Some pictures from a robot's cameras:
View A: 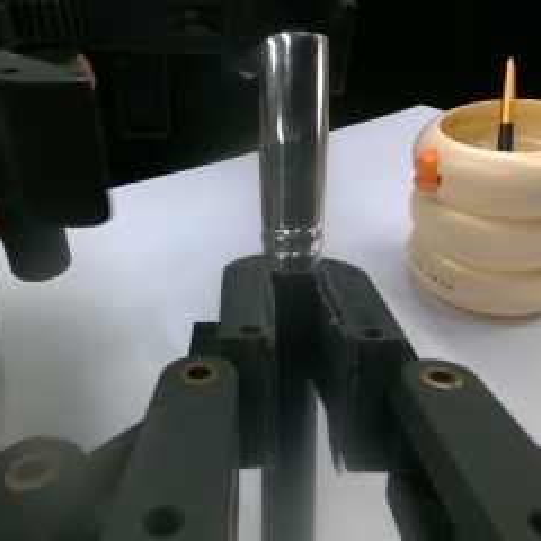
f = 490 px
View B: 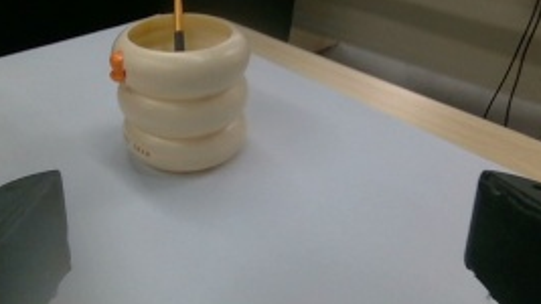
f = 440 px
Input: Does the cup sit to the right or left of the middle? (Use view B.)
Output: left
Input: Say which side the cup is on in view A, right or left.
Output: right
